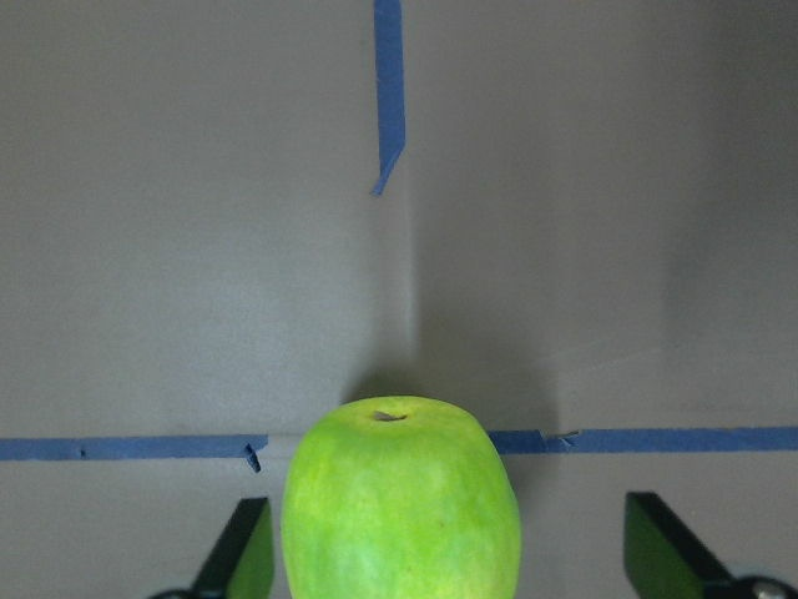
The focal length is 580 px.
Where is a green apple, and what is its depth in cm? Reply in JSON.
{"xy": [400, 506], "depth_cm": 16.5}
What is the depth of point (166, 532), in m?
0.248
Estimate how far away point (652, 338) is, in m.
0.219
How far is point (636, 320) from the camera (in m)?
0.219
